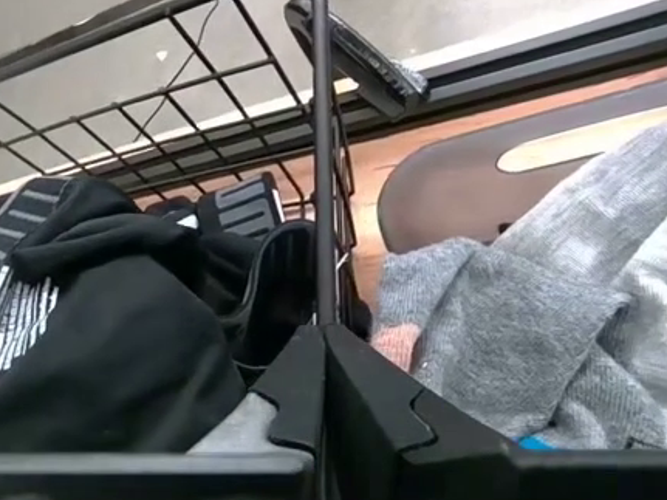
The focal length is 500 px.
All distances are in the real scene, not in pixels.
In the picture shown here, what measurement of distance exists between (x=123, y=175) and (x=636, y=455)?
0.999 feet

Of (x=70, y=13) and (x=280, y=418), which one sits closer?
(x=280, y=418)

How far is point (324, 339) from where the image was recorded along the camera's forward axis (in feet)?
0.318

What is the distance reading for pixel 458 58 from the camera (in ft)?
0.793

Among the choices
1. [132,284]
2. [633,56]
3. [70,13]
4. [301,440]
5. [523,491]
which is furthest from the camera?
[70,13]

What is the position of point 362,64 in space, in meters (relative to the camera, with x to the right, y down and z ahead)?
(0.013, -0.088, 0.241)

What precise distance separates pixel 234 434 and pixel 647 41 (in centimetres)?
23.2

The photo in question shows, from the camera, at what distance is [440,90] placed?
0.244m

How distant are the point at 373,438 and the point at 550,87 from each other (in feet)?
0.699

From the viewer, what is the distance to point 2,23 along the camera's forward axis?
2.037 metres

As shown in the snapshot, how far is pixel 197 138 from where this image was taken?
0.282 m

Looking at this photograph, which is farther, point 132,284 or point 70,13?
point 70,13

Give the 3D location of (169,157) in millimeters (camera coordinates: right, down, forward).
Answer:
(-95, -54, 284)

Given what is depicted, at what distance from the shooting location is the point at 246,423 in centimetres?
6.3

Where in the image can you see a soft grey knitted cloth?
(550, 327)

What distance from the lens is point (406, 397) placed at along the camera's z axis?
0.238ft

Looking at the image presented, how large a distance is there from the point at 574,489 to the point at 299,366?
5.1 cm

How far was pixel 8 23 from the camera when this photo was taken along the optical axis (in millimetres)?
2018
